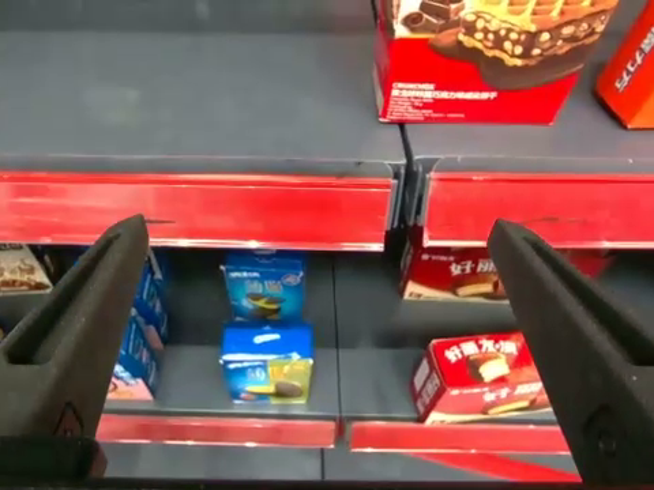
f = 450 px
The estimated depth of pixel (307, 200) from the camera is 23 centimeters.
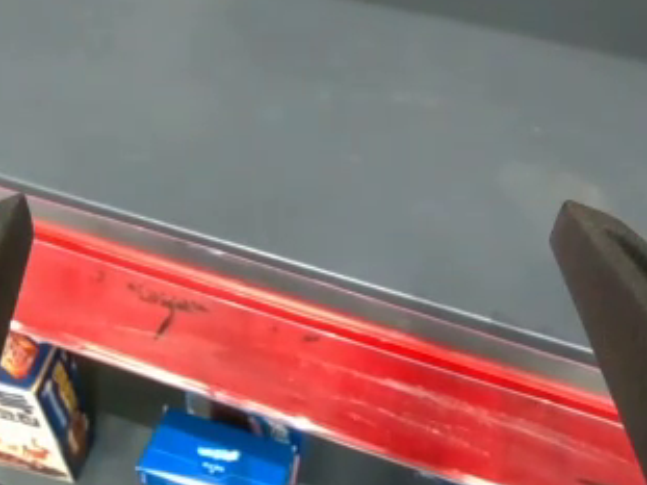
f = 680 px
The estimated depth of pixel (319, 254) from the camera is 20 centimeters.
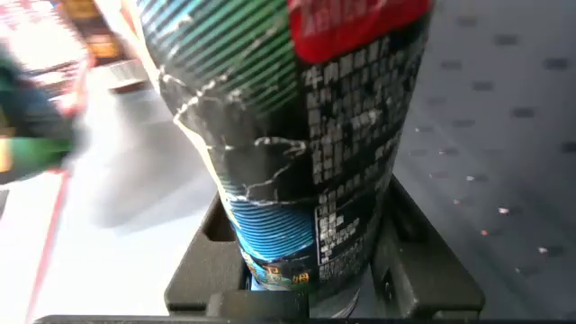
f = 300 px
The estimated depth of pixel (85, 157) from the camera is 32 centimeters.
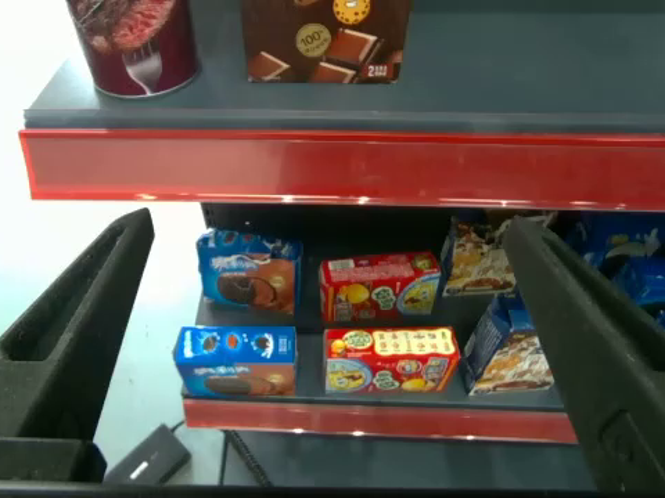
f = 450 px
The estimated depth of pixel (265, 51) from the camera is 26 centimeters.
